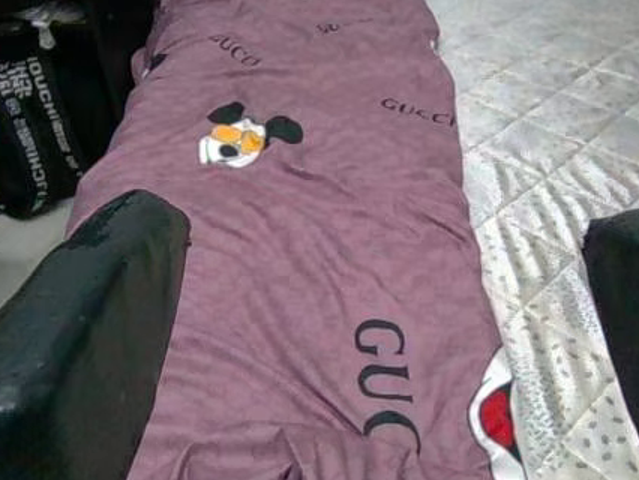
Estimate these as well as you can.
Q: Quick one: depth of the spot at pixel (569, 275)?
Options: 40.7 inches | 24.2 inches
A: 24.2 inches
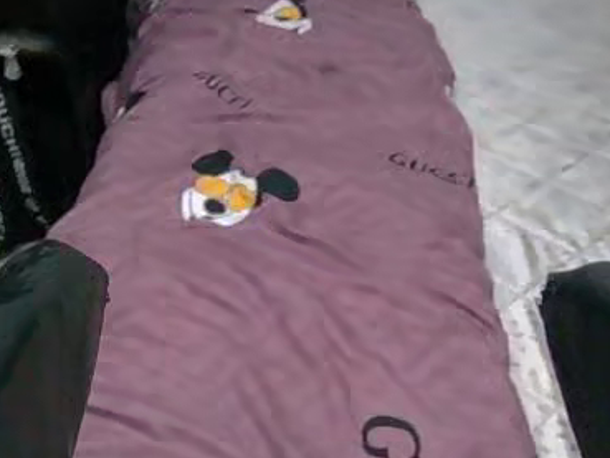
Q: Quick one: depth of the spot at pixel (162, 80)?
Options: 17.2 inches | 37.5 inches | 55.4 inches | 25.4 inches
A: 37.5 inches
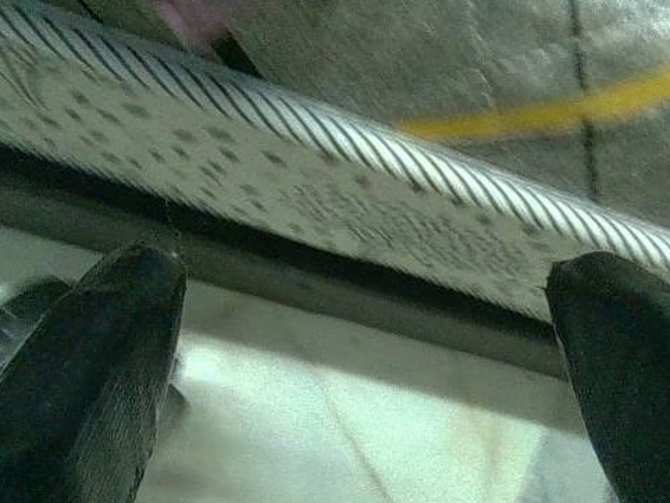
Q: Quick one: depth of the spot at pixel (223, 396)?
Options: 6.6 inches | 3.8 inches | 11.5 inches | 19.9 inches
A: 19.9 inches
